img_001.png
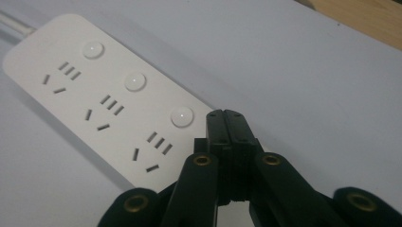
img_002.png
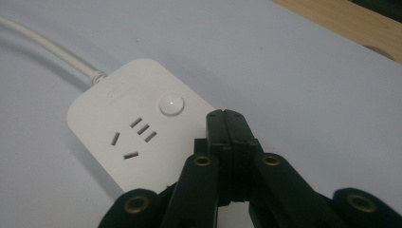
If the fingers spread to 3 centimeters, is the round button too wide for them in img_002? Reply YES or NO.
NO
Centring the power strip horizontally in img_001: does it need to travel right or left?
right
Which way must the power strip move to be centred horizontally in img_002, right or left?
right
